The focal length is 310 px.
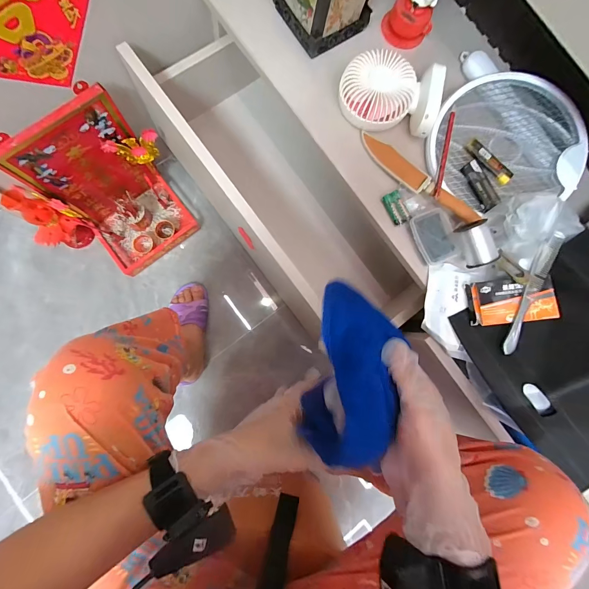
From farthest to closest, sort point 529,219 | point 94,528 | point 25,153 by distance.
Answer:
point 25,153
point 529,219
point 94,528

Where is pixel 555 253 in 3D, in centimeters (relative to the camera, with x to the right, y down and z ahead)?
(36.7, -5.9, 45.1)

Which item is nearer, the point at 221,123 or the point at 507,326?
the point at 507,326

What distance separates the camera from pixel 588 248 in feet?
1.52

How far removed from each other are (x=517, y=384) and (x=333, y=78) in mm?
527

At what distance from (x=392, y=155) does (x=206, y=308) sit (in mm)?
515

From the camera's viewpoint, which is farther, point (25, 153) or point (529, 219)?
point (25, 153)

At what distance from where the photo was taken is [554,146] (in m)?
0.48

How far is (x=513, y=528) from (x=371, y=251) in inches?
20.15

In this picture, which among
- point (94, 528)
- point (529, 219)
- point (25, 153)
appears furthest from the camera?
point (25, 153)

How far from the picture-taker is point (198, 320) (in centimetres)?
72.2

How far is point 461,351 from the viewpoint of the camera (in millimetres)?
465

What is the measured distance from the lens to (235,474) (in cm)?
28.5

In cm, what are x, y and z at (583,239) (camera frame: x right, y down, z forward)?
(42.2, -8.1, 47.0)

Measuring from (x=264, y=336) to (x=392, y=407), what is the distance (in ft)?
1.79

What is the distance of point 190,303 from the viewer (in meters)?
0.72

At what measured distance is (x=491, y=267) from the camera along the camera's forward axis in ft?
1.54

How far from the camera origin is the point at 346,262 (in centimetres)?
65.9

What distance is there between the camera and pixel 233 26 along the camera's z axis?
485 mm

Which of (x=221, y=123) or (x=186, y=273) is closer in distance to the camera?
(x=221, y=123)

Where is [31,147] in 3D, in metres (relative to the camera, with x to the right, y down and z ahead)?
(-0.416, -0.233, 0.482)

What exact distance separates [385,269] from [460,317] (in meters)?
0.26

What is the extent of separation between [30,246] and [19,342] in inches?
9.04
